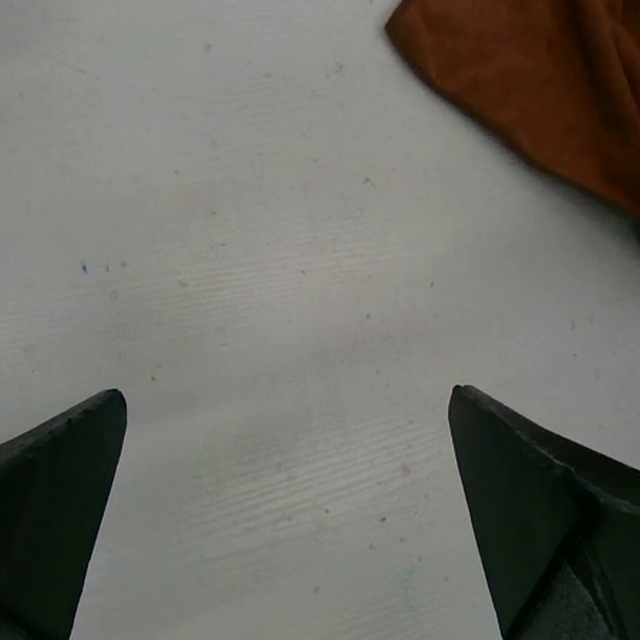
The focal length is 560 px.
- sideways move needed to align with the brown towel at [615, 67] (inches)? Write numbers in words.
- Right by eight inches
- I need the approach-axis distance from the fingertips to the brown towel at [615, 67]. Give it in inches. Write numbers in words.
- Ten inches
